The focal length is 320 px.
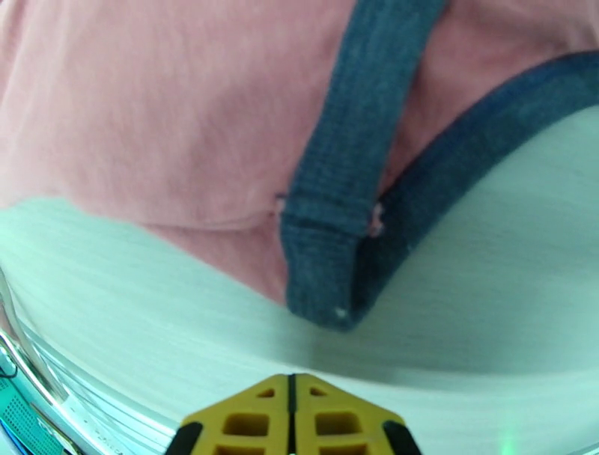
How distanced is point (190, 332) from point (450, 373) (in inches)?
3.64

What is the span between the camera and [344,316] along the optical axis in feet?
0.276

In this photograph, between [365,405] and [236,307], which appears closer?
[365,405]

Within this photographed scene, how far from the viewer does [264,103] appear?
0.223 ft

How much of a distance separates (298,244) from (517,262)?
6.0 cm

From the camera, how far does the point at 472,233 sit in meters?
0.069

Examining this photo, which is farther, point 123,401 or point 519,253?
point 123,401

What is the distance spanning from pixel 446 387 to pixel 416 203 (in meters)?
0.069

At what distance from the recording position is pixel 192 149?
2.98 inches

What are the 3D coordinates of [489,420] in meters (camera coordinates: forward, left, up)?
(0.092, -0.080, -0.080)

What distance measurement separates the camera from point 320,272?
7.8 cm

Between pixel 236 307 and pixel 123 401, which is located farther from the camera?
pixel 123 401

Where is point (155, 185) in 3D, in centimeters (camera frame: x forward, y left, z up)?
(8.2, 4.0, 1.3)

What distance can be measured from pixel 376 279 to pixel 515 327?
0.165 ft

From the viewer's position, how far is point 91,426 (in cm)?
17.6

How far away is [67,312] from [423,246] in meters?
0.177

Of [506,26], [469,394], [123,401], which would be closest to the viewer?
[506,26]

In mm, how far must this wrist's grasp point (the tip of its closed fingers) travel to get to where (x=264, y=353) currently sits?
19

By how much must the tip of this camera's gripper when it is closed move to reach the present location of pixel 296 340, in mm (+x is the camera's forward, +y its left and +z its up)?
(5, 3, 14)

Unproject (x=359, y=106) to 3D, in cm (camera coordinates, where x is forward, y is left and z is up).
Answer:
(6.2, -1.3, 2.6)

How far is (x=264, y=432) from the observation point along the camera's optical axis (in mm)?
71

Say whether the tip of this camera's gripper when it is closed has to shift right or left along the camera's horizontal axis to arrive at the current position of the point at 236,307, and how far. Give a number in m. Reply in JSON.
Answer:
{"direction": "left", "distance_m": 0.021}

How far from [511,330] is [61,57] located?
0.582ft

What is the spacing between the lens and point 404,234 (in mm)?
72

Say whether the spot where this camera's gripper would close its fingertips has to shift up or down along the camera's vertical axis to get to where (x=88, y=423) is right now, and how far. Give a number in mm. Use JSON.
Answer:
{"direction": "down", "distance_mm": 113}

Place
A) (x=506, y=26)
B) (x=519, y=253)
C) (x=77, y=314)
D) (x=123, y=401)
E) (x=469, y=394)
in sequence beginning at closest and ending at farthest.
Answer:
1. (x=506, y=26)
2. (x=519, y=253)
3. (x=469, y=394)
4. (x=77, y=314)
5. (x=123, y=401)

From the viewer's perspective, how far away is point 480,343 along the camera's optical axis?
0.080 metres
